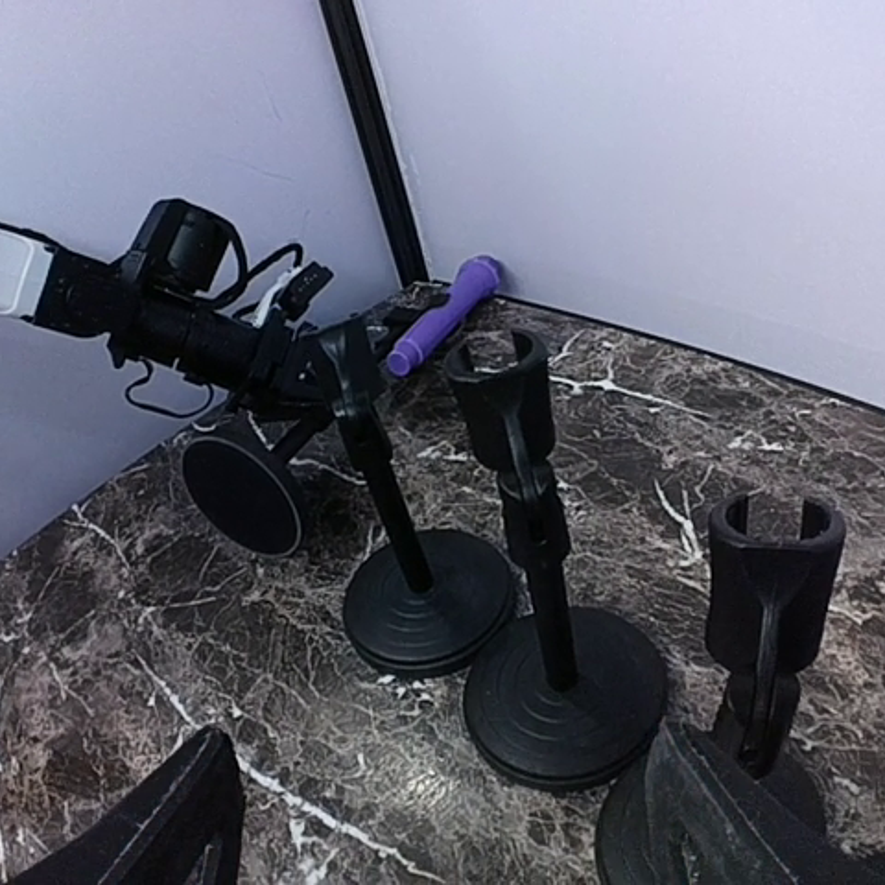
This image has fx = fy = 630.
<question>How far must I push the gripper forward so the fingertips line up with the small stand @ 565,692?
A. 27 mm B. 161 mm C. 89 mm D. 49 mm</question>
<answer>B. 161 mm</answer>
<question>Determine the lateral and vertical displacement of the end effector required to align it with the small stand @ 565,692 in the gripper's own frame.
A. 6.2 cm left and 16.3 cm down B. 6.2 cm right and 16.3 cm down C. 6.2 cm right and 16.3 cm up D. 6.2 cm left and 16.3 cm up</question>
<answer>B. 6.2 cm right and 16.3 cm down</answer>
